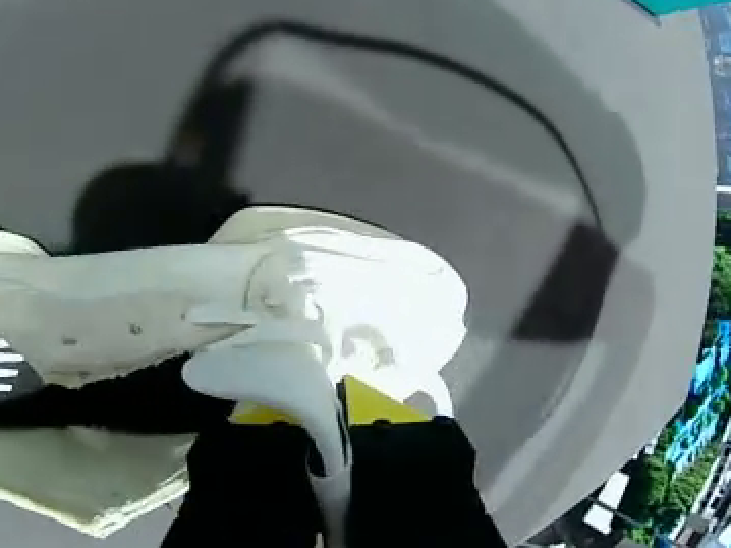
Input: camera-to-spot at pixel (330, 200) minus camera-to-spot at pixel (170, 157)? Use cm. Use a full sentence.
Output: From the viewpoint, the spot at pixel (330, 200) is farther than the spot at pixel (170, 157) by approximately 4.2 centimeters.
Input: The spot at pixel (60, 84) — depth? Use cm. Use a full sentence.
Output: From the lens, the spot at pixel (60, 84) is about 14.4 centimeters away.
Input: distance from camera to the spot at pixel (7, 149)? Use cm. Use a full sentence.
Output: The distance between the lens and the spot at pixel (7, 149) is 13.8 centimeters.
Input: What's the depth to the spot at pixel (49, 233)? Use cm. Use a full sentence.
Output: From where the picture was taken, the spot at pixel (49, 233) is about 15.6 centimeters away.
Input: Tell me the distance from the camera to the spot at pixel (666, 182). Use cm. Use a full sentence.
Output: The spot at pixel (666, 182) is at a depth of 41.5 centimeters.
Input: If I'm looking through this camera, how far away is the spot at pixel (68, 324)? Use cm. Use a full sentence.
Output: The camera sees the spot at pixel (68, 324) at a depth of 12.9 centimeters.
Input: How far is it from the spot at pixel (666, 182) over to the spot at pixel (330, 200)? Use cm. Use a full sentence.
Output: As the crow flies, the spot at pixel (666, 182) to the spot at pixel (330, 200) is 43.2 centimeters.
Input: How long would a straight line from the spot at pixel (49, 233) to the spot at pixel (170, 157) be? Use cm. Use a full sentence.
Output: The distance separating the spot at pixel (49, 233) and the spot at pixel (170, 157) is roughly 6.7 centimeters.
